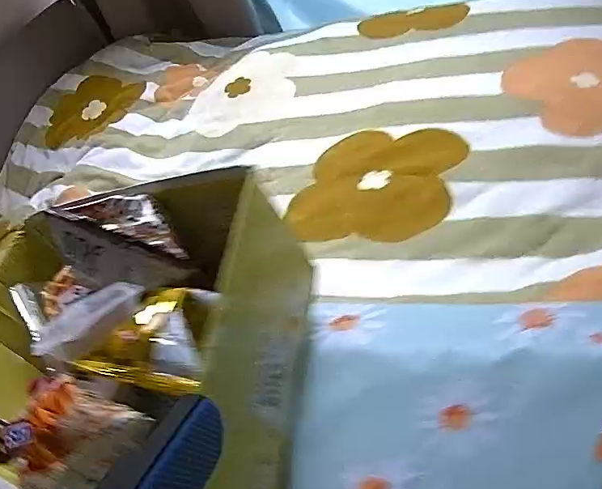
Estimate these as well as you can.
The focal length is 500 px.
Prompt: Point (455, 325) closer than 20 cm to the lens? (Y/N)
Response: N

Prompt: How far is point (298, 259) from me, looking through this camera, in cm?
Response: 37.1 cm

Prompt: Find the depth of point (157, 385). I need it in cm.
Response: 26.6 cm

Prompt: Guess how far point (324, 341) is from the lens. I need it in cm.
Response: 38.8 cm

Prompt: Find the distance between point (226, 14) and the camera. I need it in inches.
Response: 58.1 in

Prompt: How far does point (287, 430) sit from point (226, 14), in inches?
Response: 57.2 in

